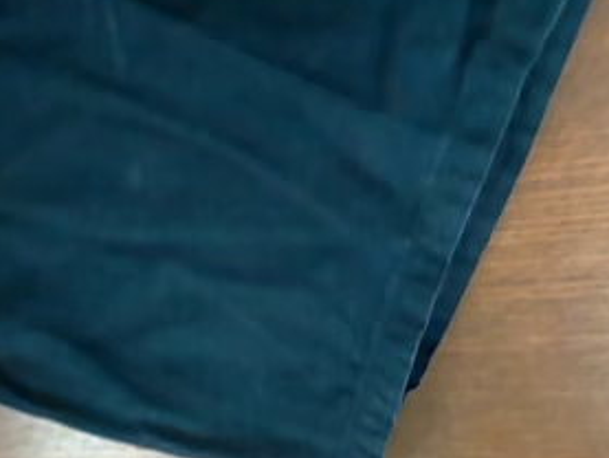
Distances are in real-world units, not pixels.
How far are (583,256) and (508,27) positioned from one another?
0.06 m

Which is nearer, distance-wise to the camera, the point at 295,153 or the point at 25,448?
the point at 295,153

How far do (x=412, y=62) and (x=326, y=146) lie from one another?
30 millimetres

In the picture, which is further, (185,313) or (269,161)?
(185,313)

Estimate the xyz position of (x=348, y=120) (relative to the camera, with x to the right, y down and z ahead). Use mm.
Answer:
(11, -27, 180)

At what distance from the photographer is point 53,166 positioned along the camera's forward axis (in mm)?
212

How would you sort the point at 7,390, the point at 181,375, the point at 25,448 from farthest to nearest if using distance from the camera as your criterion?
the point at 25,448, the point at 7,390, the point at 181,375

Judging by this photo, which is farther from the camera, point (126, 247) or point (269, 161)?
point (126, 247)

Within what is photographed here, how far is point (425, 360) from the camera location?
206 millimetres

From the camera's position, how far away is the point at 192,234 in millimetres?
208

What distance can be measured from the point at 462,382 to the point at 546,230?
55mm

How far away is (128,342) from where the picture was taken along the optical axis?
0.23 metres

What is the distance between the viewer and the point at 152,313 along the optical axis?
8.79 inches

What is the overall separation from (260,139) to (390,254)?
0.149 feet

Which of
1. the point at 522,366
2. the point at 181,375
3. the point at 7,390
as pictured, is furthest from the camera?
the point at 7,390

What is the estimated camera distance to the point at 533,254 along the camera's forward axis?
184 millimetres

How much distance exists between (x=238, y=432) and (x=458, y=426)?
2.77 inches

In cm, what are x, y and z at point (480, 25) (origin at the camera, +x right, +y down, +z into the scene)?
(4.0, -4.5, 16.3)

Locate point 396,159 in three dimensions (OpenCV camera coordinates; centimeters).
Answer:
(2.3, -1.7, 18.1)

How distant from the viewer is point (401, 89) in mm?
174

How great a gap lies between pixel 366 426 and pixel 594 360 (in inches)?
2.71

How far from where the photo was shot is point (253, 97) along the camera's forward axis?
0.609 feet

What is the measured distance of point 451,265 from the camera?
0.19 m
